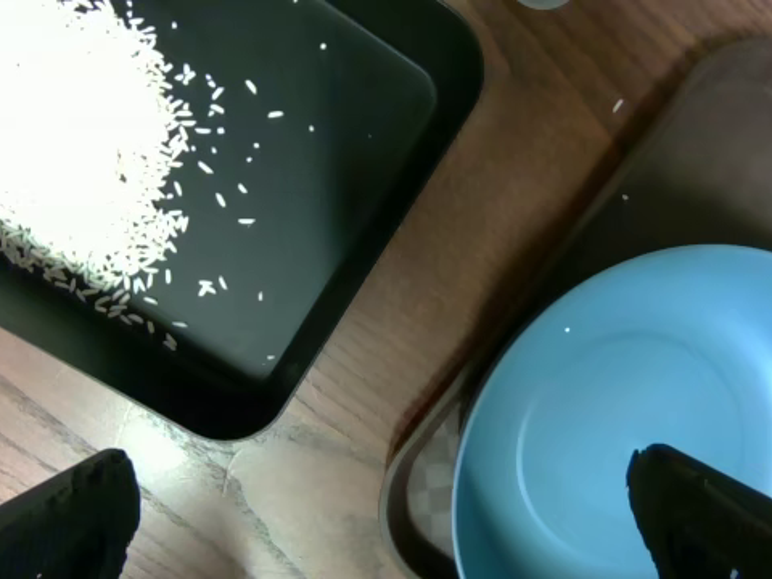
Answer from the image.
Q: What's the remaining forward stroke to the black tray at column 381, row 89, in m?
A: 0.173 m
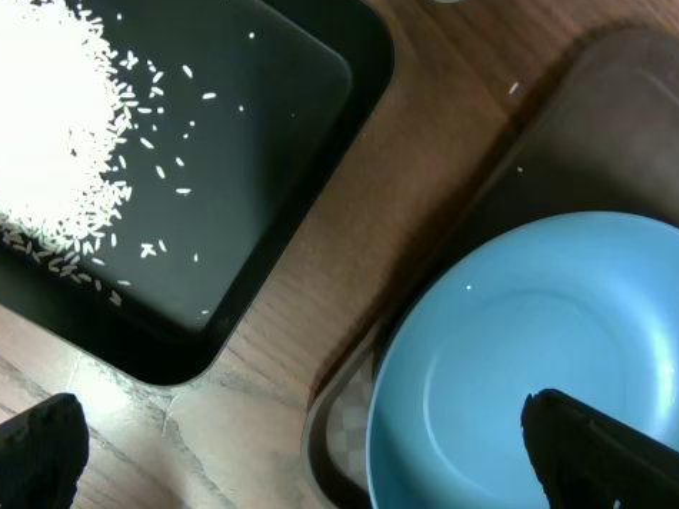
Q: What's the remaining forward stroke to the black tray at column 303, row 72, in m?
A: 0.173 m
